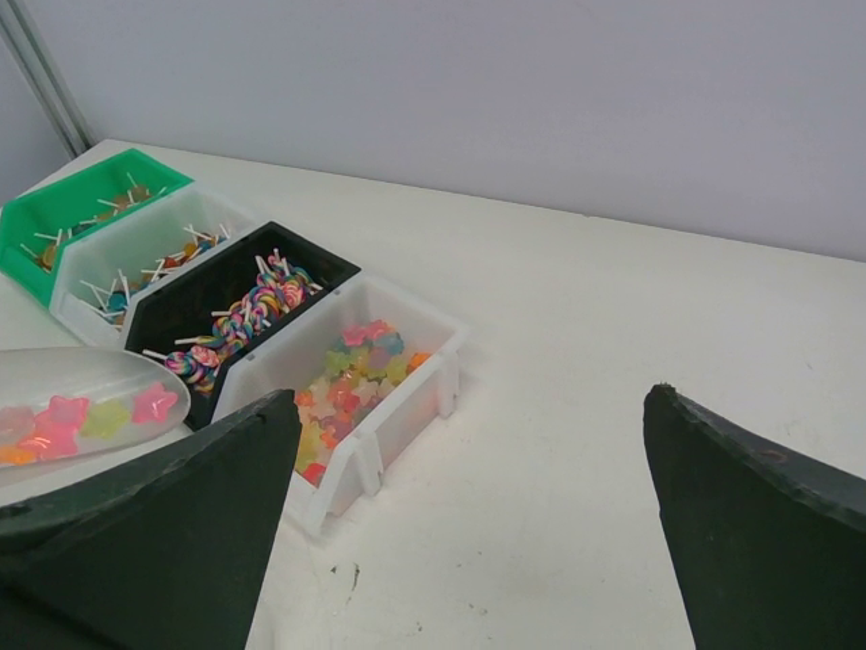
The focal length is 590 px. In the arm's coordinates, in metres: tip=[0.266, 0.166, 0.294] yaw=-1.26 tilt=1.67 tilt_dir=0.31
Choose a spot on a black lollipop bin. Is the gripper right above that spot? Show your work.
Black lollipop bin: pixel (172, 317)
Where the gripper would land: below the image
Offset right in the image ≈ -0.265 m
Offset up in the image ≈ 0.270 m
Image right, in the arm's axes = (cos(yaw), sin(yaw)) = (cos(-1.26), sin(-1.26)) = (0.306, -0.952)
Image up, in the arm's axes = (-sin(yaw), cos(yaw)) = (0.952, 0.306)
Move = offset right × image right + offset up × image up = -0.265 × (0.306, -0.952) + 0.270 × (0.952, 0.306) = (0.176, 0.335) m
Target = tip + move = (0.266, 0.166) + (0.176, 0.335) = (0.442, 0.501) m
Distance to move = √(0.176² + 0.335²) = 0.378 m
Lined up (within 0.02 m)? 0.378 ≥ 0.02, so no
